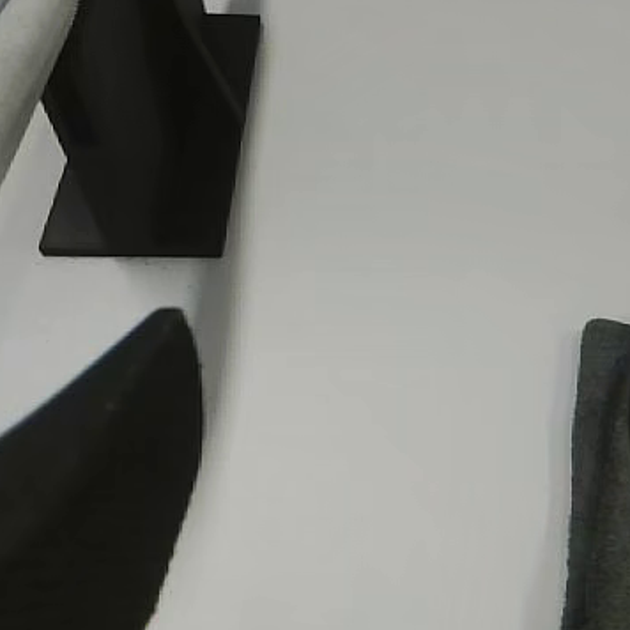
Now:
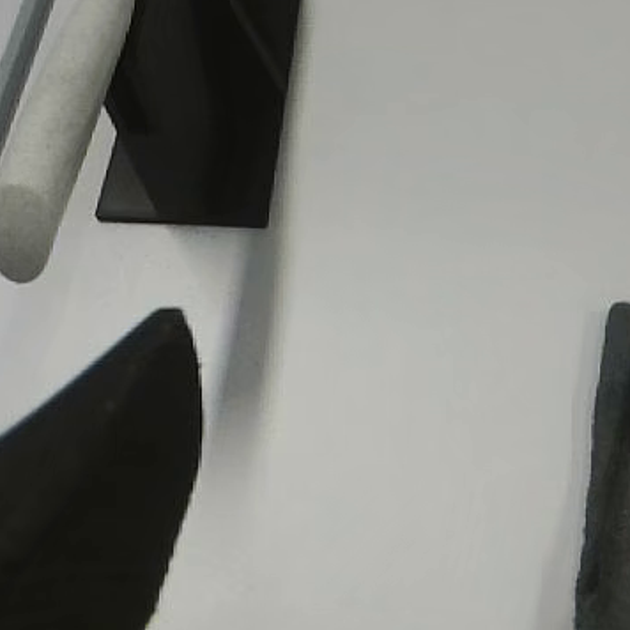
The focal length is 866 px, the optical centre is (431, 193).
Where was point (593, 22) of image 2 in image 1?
[555, 51]
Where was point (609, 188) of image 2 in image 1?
[578, 209]
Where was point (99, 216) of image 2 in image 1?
[44, 250]
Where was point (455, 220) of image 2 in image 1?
[421, 243]
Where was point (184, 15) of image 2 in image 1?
[135, 27]
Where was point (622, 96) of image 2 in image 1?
[587, 120]
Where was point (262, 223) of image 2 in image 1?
[217, 252]
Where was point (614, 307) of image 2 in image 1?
[590, 324]
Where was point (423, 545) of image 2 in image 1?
[393, 584]
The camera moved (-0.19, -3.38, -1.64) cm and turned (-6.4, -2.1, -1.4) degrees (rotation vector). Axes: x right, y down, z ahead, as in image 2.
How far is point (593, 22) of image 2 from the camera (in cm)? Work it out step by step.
In image 1: (555, 51)
Lens distortion: small
Without the rotation = (555, 51) rotated by (6.4, 2.1, 1.4) degrees = (596, -48)
Shift in y = -48 - 22 = -70 px
Pixels from centre = -48 - 193 = -241 px
Depth = (focal length · move down - pixels from centre · move ahead) / shift = (866 · (-3.38) - (-241) · (-1.64)) / (-70) = (-2927.08 - 395.24) / (-70) = -3322.32 / (-70) = 47.5 cm
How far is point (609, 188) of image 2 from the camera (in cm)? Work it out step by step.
In image 1: (578, 209)
Lens distortion: small
Without the rotation = (578, 209) rotated by (6.4, 2.1, 1.4) degrees = (612, 116)
Shift in y = 116 - 188 = -72 px
Pixels from centre = 116 - 193 = -77 px
Depth = (focal length · move down - pixels from centre · move ahead) / shift = (866 · (-3.38) - (-77) · (-1.64)) / (-72) = (-2927.08 - 126.28) / (-72) = -3053.36 / (-72) = 42.4 cm
